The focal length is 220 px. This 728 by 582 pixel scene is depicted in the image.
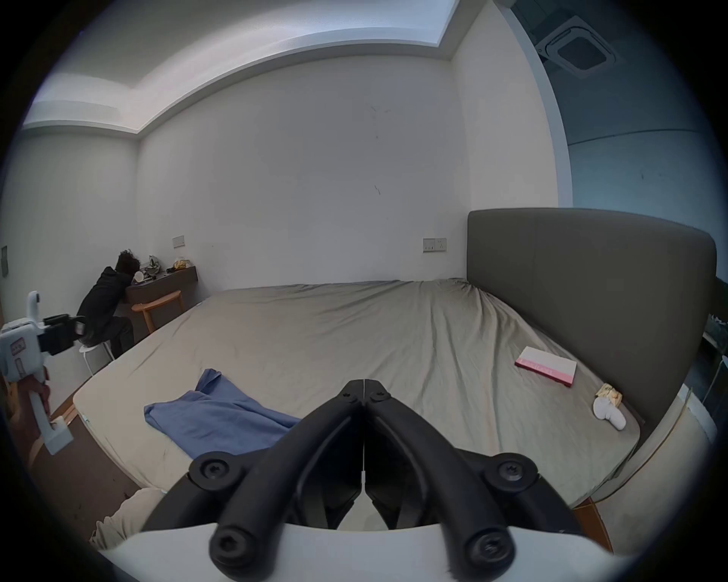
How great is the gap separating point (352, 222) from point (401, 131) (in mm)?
760

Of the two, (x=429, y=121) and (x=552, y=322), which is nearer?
(x=552, y=322)

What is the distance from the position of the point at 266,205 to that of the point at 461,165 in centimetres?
144.3

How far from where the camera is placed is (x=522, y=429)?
0.335m

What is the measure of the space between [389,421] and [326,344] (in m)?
0.735

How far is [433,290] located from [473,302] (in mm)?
292

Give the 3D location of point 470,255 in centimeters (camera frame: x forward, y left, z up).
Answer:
(138.0, -74.3, 25.3)

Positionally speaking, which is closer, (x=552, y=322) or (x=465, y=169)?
(x=552, y=322)

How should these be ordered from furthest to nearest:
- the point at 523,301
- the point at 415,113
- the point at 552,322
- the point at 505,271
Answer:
the point at 415,113, the point at 505,271, the point at 523,301, the point at 552,322

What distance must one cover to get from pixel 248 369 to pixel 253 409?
0.660ft

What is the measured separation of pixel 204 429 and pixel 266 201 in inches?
57.31

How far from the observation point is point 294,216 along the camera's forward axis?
141.3cm

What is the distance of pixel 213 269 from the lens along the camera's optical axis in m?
1.531

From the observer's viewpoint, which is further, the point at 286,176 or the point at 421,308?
the point at 286,176

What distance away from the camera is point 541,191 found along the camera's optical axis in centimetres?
65.5

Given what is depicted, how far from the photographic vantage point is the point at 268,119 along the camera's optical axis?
117.6 centimetres

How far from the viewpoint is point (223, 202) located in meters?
1.367

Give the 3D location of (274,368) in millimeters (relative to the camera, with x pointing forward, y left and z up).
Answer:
(639, 294, -255)

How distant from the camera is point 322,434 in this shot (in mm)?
64

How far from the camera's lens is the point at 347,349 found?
29.17 inches

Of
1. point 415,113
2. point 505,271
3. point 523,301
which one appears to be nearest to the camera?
point 523,301

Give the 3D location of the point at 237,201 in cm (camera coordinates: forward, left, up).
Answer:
(136.9, 96.5, 68.6)

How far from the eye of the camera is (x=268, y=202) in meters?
1.380
